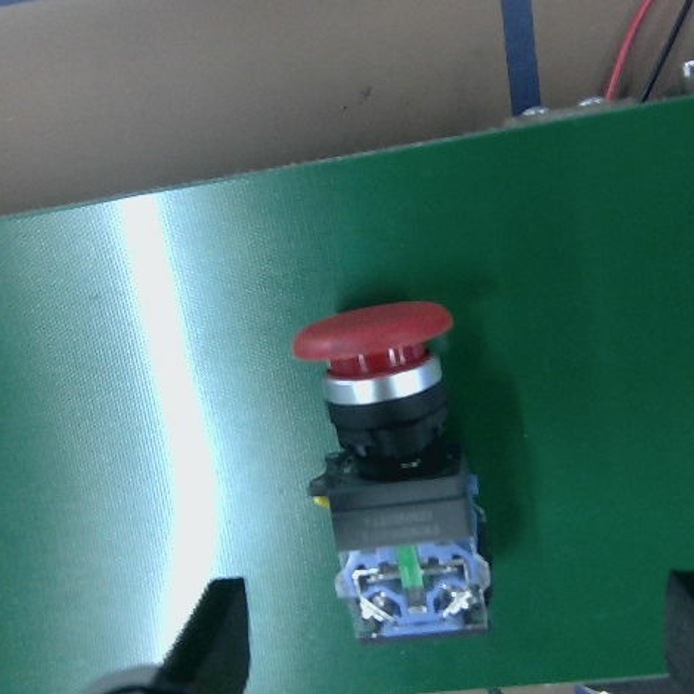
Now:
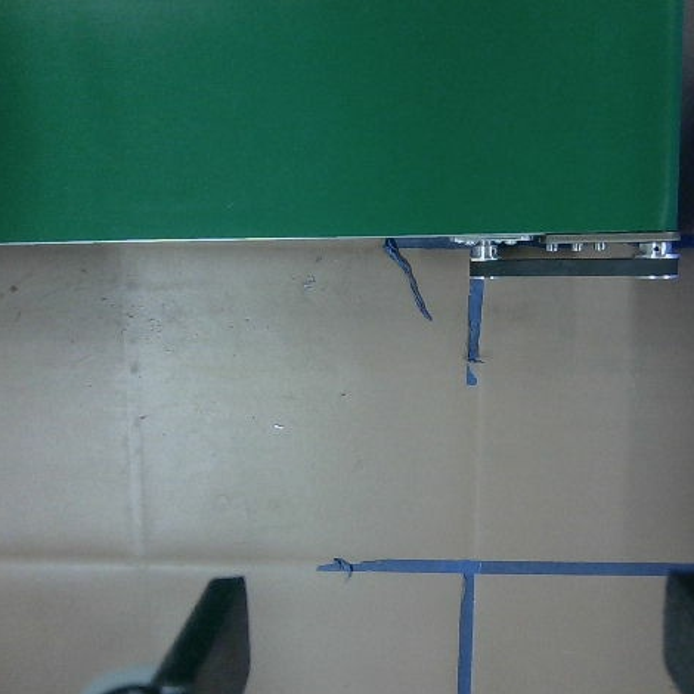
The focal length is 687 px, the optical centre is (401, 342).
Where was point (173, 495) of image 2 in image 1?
out of view
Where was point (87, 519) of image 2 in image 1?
out of view
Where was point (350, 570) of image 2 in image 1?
out of view
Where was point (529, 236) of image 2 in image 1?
out of view
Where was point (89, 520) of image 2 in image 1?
out of view
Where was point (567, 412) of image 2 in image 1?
out of view
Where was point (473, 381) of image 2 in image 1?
out of view
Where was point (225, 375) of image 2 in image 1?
out of view
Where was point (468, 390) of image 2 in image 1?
out of view
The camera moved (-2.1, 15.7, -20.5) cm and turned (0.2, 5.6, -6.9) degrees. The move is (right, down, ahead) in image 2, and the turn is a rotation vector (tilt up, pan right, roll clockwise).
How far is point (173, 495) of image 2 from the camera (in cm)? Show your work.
In image 1: out of view, so can't triangulate
Depth ≈ 51.2 cm
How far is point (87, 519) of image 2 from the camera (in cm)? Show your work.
In image 1: out of view, so can't triangulate
Depth ≈ 51.6 cm
